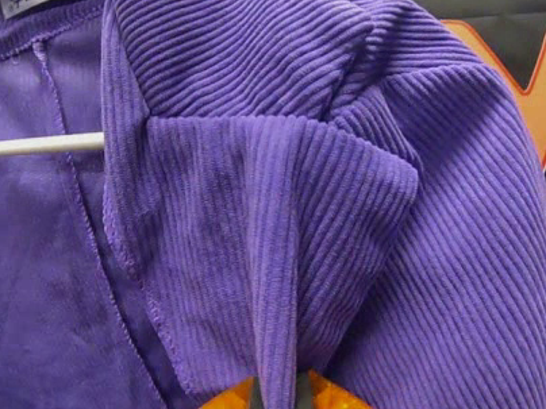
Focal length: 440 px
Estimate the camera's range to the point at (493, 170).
~12.6 cm
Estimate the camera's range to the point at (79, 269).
~17.8 cm
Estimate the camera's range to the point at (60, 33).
~16.9 cm
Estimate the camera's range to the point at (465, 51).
~13.3 cm
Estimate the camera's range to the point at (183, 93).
~13.9 cm
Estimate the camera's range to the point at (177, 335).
~14.5 cm
